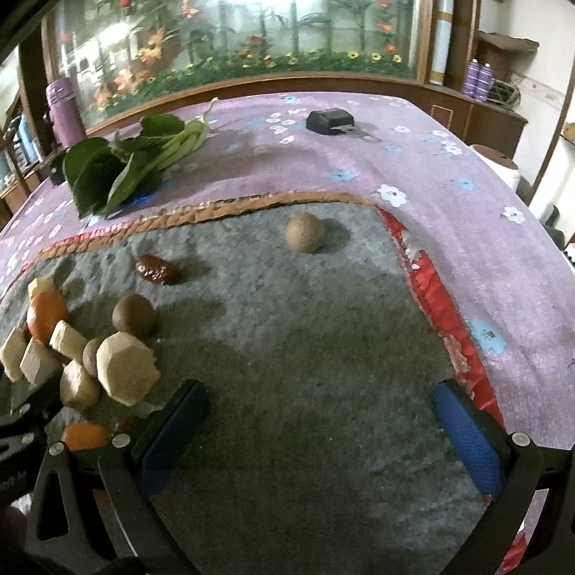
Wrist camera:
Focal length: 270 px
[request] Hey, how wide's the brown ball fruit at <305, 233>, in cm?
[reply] The brown ball fruit at <305, 233>: about 2.2 centimetres.
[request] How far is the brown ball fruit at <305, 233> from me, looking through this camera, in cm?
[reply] Roughly 14.6 centimetres from the viewpoint.
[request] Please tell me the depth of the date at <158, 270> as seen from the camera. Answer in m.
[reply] Roughly 0.137 metres.
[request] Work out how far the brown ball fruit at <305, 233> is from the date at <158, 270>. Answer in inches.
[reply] Best guess: 3.5 inches.
